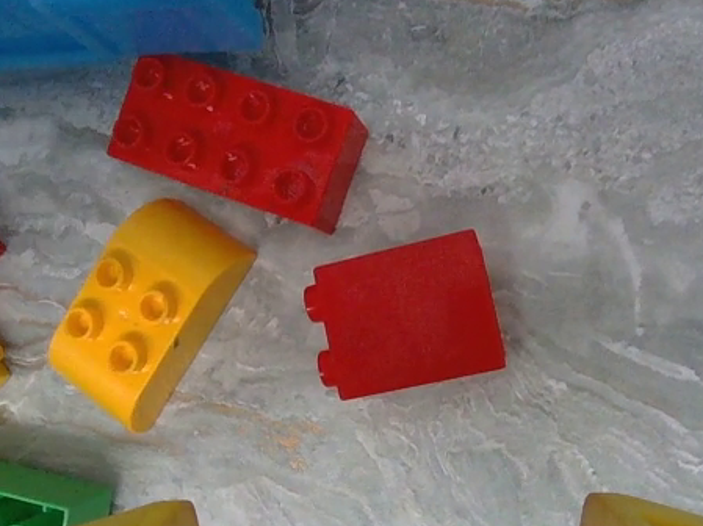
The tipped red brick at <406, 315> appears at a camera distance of 0.136 m.
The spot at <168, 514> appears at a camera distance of 0.084 m.
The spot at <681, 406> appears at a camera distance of 0.148 m.
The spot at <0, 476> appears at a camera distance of 0.178 m.
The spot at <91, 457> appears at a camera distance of 0.188 m.
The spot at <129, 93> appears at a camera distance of 0.172 m.
